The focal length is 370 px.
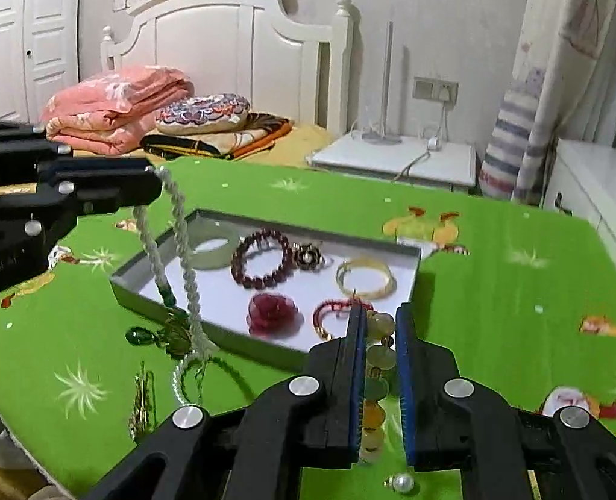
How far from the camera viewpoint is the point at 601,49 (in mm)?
565

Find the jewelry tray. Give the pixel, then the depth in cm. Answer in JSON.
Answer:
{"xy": [226, 311], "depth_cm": 35.6}

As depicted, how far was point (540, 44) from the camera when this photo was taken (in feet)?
2.59

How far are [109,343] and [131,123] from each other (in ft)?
4.38

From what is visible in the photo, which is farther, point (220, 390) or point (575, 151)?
point (575, 151)

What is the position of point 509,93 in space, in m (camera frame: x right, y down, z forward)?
(0.599, -0.478, 0.937)

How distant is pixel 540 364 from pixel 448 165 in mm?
952

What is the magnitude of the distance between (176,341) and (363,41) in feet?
4.47

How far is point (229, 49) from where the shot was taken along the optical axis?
1491 millimetres

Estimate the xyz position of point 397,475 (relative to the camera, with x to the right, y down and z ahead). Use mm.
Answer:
(52, 151, 210)

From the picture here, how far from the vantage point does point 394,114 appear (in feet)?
4.56

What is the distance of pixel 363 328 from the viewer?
108 millimetres

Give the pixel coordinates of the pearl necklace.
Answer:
[182, 248]

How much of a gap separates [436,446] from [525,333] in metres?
0.30

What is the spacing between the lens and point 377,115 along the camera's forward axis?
1.42m

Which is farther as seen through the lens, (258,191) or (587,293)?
(258,191)

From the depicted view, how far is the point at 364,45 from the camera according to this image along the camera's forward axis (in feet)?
4.26

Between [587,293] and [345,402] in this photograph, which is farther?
[587,293]

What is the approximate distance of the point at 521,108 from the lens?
35.54 inches
